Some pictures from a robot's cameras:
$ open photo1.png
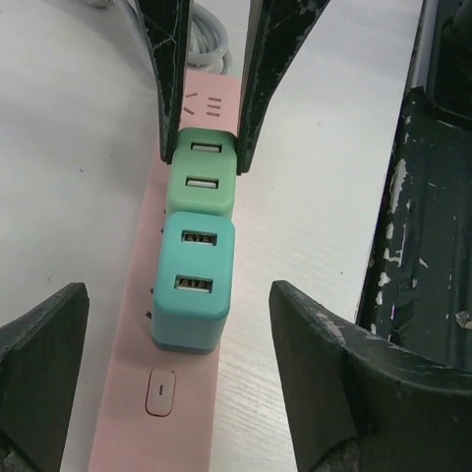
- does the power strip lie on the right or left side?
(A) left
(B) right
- A
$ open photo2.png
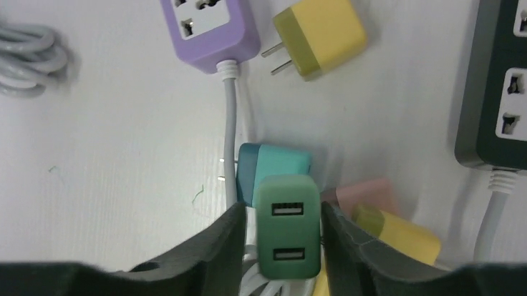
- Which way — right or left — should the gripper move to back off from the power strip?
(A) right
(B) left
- B
